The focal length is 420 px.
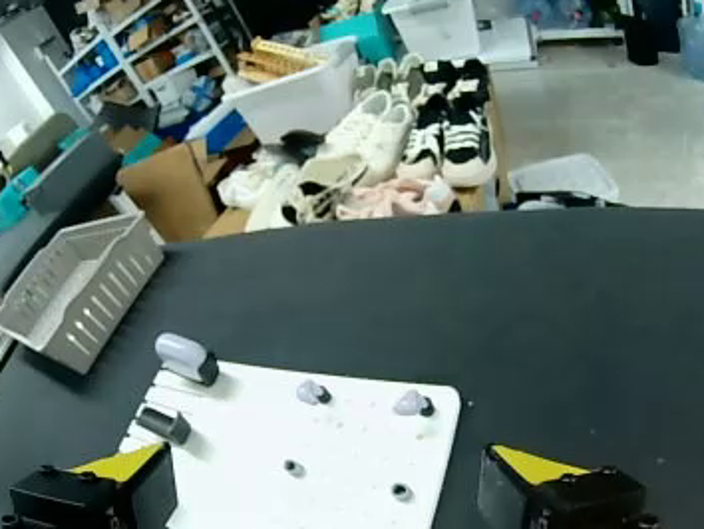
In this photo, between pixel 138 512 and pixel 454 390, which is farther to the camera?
pixel 454 390

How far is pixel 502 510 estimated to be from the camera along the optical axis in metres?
0.086

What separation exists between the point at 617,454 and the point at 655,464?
0.028 meters

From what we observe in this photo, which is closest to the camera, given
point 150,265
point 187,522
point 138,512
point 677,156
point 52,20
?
point 138,512

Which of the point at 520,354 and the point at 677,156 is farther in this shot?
the point at 677,156

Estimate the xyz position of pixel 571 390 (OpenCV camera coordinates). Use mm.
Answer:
(149, 82, 245)

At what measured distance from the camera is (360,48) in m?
1.324

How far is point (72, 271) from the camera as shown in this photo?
71.4 centimetres

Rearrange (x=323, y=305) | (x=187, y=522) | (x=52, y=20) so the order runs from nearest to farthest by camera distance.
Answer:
(x=187, y=522), (x=323, y=305), (x=52, y=20)

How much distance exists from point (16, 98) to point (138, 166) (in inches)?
143.40

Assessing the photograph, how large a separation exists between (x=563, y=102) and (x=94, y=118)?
4617mm

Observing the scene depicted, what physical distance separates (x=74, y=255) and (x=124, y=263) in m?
0.321

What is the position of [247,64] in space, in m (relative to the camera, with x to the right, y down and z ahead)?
(-0.355, -0.709, 1.325)

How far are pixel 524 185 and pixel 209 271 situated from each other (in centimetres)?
136.8

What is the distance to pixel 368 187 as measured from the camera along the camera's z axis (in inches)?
35.94

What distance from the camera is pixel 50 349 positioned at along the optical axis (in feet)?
1.339

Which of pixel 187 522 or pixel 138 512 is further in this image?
pixel 187 522

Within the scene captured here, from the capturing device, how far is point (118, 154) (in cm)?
138.9

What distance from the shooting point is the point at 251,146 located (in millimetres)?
2053

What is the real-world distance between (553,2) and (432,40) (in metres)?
1.863

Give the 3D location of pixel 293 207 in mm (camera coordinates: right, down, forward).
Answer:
(-124, -122, 883)

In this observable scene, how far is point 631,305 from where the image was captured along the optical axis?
10.55 inches

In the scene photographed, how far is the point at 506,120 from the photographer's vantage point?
6.540 feet
